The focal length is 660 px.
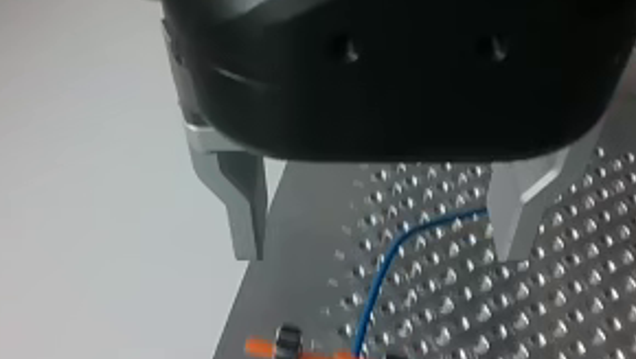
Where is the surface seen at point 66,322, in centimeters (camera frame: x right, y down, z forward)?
(-13.2, 7.6, 35.1)

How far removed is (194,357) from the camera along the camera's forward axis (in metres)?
0.34

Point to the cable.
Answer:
[360,329]

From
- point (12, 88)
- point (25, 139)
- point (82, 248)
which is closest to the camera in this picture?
point (82, 248)

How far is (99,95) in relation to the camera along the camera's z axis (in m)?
0.49

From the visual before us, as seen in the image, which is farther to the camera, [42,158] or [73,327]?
[42,158]

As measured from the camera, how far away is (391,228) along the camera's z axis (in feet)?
1.31

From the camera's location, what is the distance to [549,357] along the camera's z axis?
33.9 centimetres

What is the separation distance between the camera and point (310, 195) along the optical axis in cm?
41.7

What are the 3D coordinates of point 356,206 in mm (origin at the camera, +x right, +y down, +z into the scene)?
(24, 17, 411)

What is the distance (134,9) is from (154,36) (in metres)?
0.04

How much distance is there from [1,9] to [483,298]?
0.45m

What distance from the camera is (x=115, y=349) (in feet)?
1.12

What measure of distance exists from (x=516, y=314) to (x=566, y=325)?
2.7cm

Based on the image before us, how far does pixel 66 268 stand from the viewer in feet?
1.24

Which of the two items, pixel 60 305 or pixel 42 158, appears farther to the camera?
pixel 42 158

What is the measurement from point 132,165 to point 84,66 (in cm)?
11.6

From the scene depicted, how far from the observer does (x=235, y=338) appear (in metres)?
0.34
